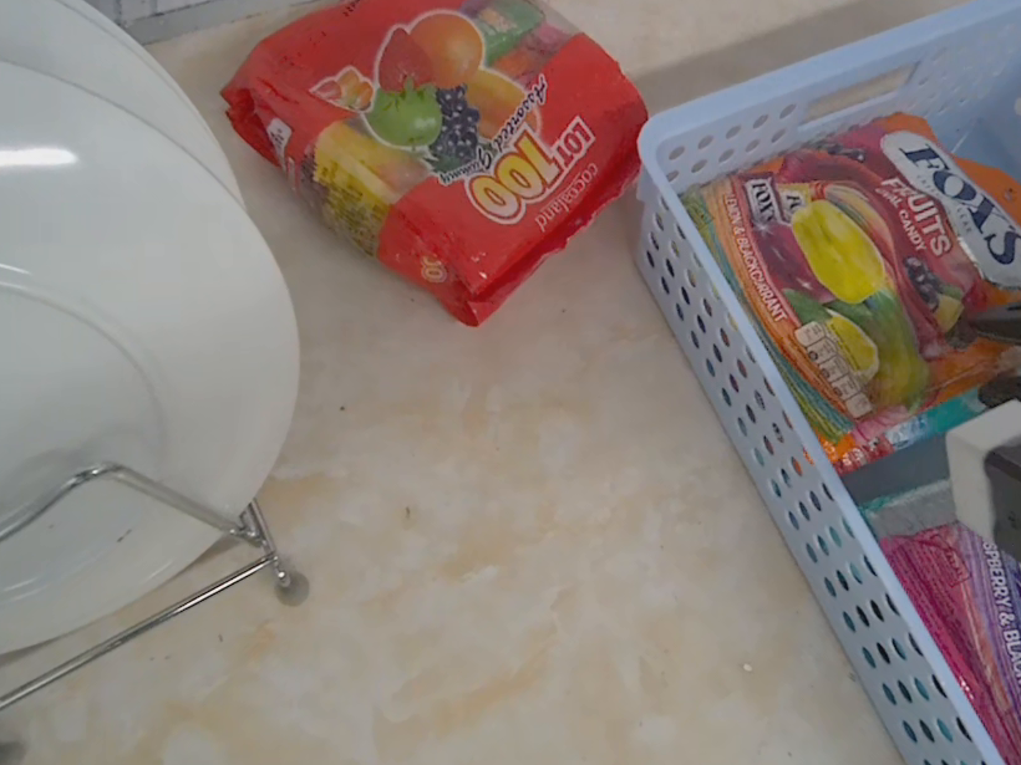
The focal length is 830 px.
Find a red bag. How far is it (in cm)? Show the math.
Location: (443, 117)
Endpoints: (335, 5), (566, 240)
Size in pixels = sqrt((566 - 335)^2 + (240 - 5)^2) = 330 px
True size: about 15.3 cm
Depth = focal length * true size / size in pixels = 830 * 15.3 / 330 = 38.5 cm
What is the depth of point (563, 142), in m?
0.38
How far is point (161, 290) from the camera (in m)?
0.24
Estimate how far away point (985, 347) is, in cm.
35.4
